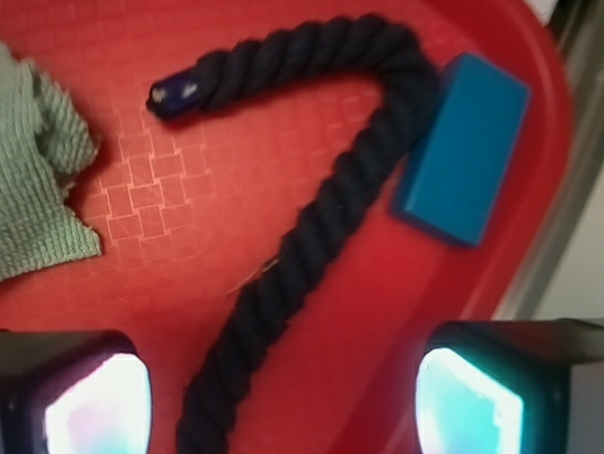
* **the surface at [362, 439] depth estimate:** 12 centimeters
* **the surface at [557, 224] vs the surface at [403, 197] closest:** The surface at [403, 197]
* **distance from camera to the surface at [404, 328]:** 13 centimeters
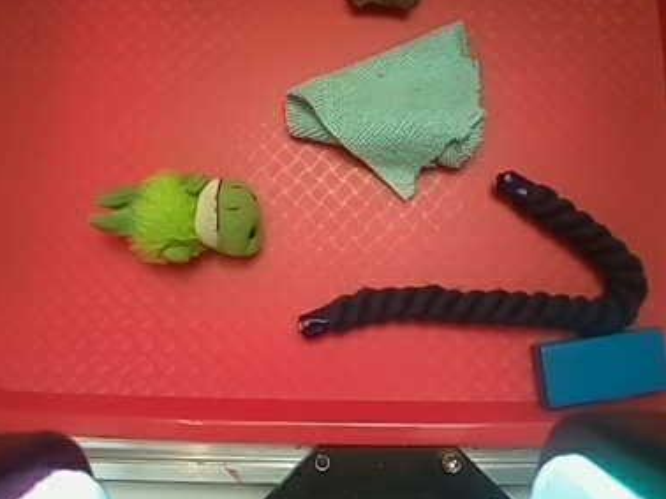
* **the surface at [235, 312] depth estimate:** 30 centimeters
* **distance from camera to the surface at [25, 37]:** 32 centimeters
